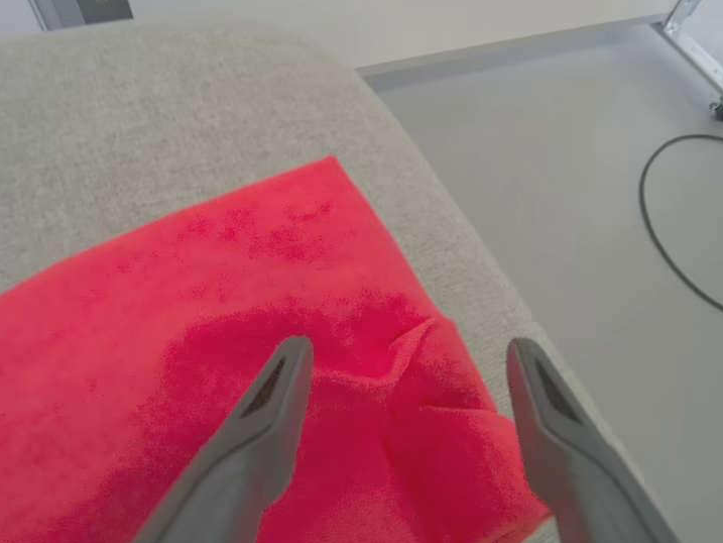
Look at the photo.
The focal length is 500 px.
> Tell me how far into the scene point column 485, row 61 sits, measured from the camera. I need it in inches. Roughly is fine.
That's 25 in.
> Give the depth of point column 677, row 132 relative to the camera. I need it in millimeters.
Roughly 602 mm from the viewpoint.
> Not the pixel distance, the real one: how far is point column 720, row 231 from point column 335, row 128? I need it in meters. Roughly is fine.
Looks like 0.50 m.
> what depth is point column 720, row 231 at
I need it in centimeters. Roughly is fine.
About 53 cm.
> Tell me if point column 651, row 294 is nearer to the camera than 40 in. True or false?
true
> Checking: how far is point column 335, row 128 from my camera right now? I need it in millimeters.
270 mm or so.
